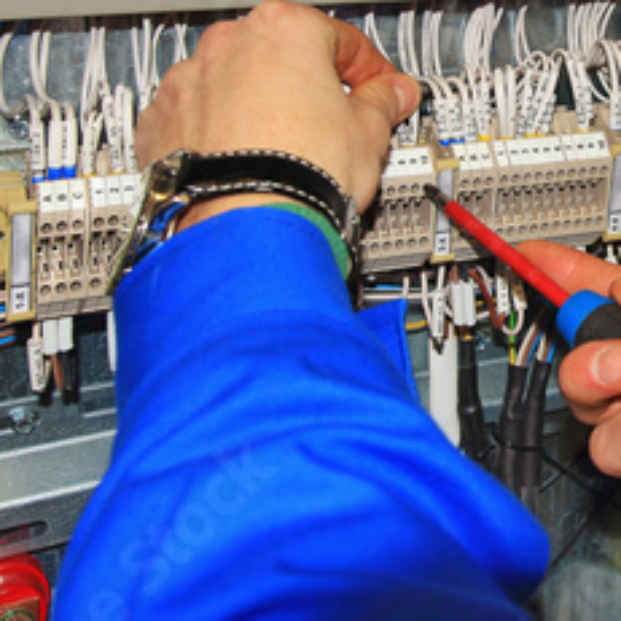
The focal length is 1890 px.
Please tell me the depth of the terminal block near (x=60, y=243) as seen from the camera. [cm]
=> 88.8 cm
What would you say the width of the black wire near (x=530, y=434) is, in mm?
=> 14 mm
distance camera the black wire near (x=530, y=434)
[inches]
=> 41.6 in
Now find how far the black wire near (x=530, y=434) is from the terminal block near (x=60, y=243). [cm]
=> 29.6 cm
